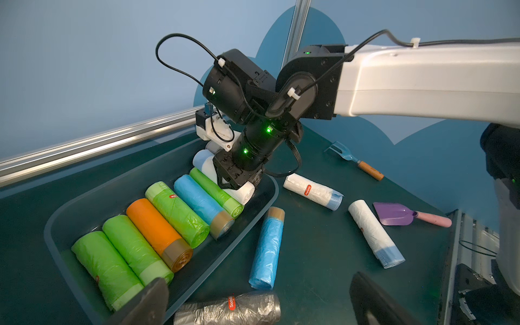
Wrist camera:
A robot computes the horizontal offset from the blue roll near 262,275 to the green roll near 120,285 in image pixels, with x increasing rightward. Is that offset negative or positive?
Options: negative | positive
negative

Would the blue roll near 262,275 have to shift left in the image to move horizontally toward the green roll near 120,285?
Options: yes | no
yes

